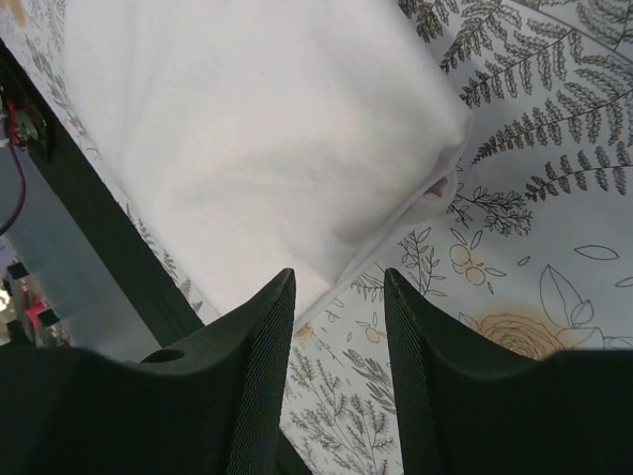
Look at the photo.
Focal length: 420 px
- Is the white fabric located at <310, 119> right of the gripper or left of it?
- left
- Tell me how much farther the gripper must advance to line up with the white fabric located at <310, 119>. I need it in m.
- 0.044 m
